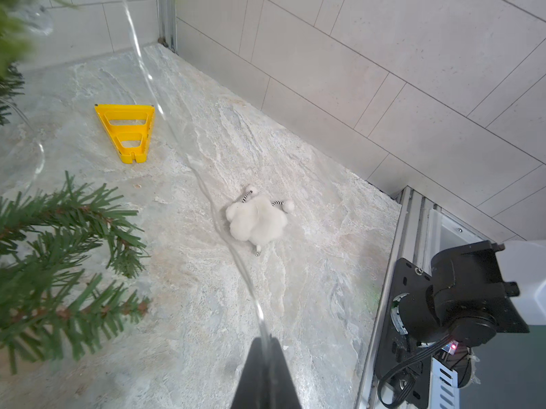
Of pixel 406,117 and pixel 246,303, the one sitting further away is pixel 406,117.
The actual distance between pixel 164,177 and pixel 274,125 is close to 28.2 cm.
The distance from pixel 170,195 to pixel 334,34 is 43.1 cm.
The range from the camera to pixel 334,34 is 47.2 cm.
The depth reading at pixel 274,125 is 54.1 cm.
